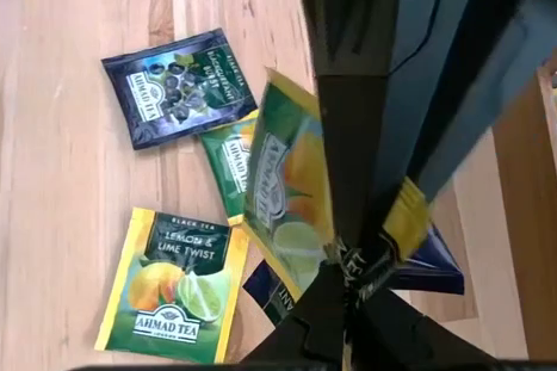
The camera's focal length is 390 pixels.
How broad is the tea packet at pixel (167, 320), in millimetres? about 65 millimeters
How much distance separates the camera from the tea packet at pixel (167, 320), in millimetres? about 204 millimeters
